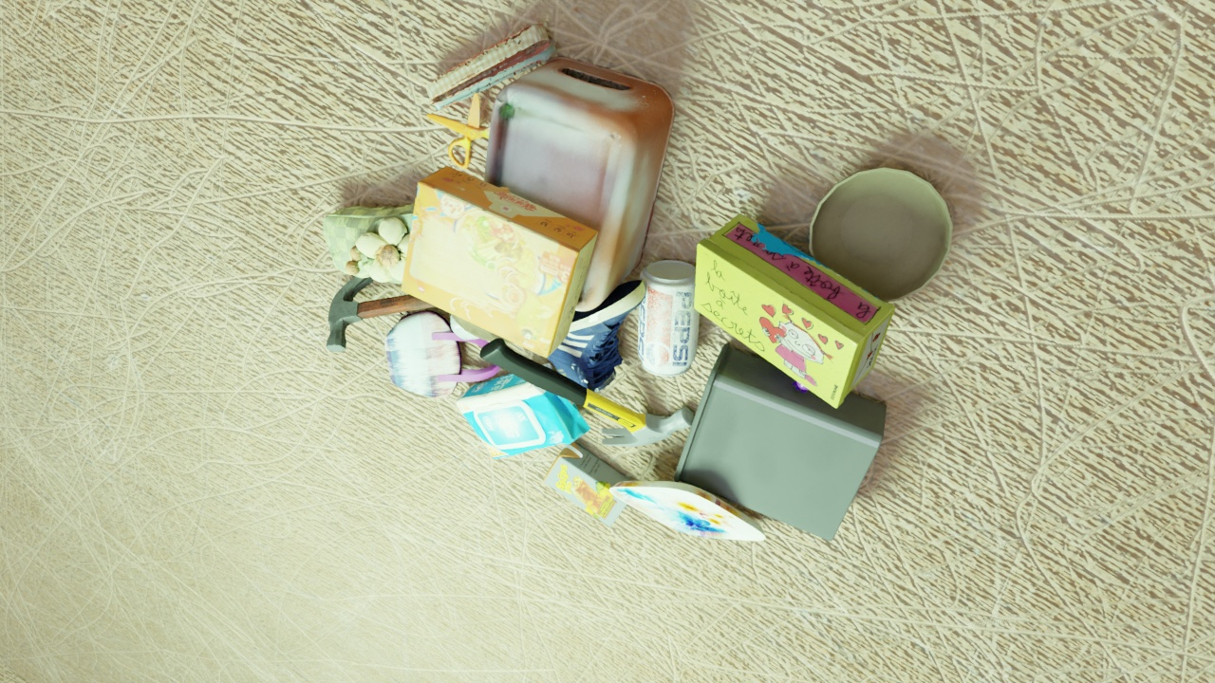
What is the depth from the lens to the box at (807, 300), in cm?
100.1
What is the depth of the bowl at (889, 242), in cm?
98.4
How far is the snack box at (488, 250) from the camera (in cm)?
98.1
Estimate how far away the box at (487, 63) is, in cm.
107.2
